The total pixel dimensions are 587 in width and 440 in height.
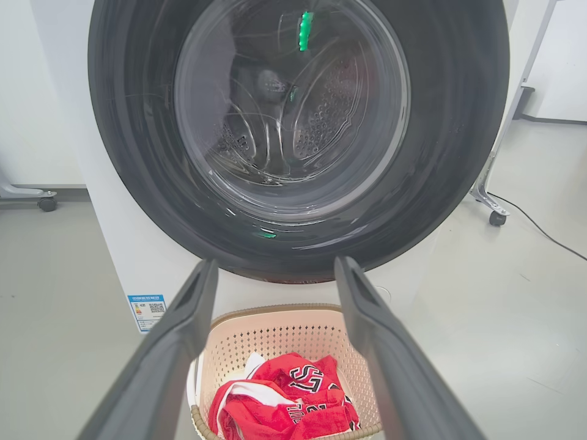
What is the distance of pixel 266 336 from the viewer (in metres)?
0.540

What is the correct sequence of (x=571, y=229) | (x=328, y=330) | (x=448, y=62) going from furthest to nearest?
(x=571, y=229) → (x=328, y=330) → (x=448, y=62)

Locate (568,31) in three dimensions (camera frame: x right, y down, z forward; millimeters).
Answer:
(2298, -1580, 2537)

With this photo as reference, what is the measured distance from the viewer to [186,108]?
397 millimetres

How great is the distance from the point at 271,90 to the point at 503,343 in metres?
0.695

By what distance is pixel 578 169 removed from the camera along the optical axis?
1.766 metres

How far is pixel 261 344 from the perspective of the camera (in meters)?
0.543

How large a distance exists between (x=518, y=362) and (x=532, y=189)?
112.4 cm

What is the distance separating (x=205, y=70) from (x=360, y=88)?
21.2cm

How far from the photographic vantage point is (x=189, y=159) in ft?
1.401

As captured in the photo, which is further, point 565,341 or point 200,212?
point 565,341

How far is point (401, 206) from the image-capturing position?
42.0 cm

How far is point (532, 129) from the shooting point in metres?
2.617

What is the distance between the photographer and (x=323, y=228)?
18.08 inches

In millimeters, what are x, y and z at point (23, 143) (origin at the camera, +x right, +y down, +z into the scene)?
(-805, -228, 825)

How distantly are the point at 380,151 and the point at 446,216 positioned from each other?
124 mm

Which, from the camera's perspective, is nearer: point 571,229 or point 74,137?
point 74,137

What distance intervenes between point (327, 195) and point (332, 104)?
13.5cm

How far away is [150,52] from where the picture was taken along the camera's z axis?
0.337 m

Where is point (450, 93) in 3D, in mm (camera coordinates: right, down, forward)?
(178, -144, 352)

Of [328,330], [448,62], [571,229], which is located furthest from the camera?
[571,229]

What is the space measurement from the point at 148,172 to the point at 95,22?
7.02 inches

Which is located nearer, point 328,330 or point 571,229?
point 328,330
